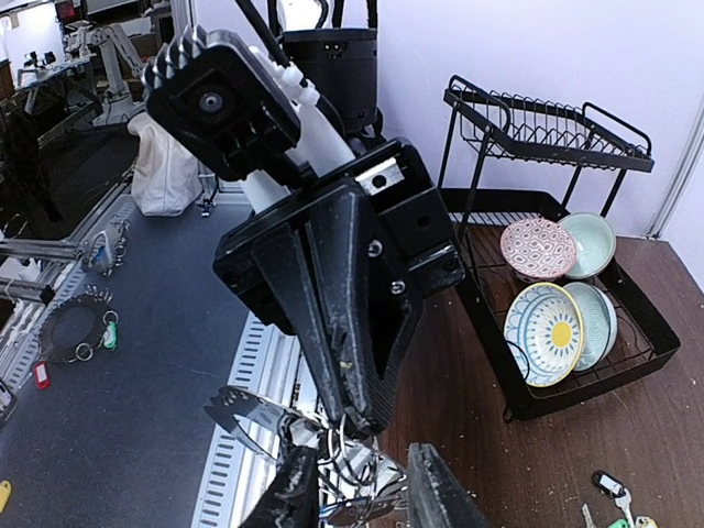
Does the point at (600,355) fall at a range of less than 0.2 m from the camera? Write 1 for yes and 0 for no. 0
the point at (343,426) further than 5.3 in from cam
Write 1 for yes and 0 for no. 0
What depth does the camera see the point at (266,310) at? It's about 168 mm away.
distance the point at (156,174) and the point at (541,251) It comes to 650 mm.
